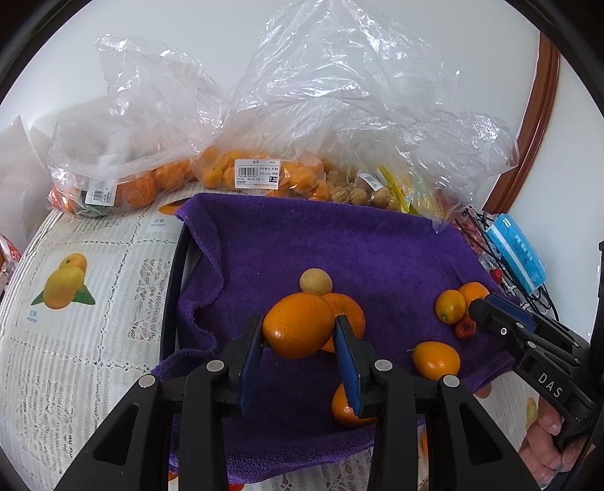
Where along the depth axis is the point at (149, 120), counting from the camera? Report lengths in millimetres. 136 mm.
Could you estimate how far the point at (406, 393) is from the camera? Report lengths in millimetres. 58 mm.
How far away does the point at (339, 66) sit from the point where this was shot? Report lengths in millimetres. 108 mm.
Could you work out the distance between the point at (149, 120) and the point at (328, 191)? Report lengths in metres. 0.222 m.
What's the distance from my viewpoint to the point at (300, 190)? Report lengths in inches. 10.9 in.
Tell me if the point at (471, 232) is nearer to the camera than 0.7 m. Yes.
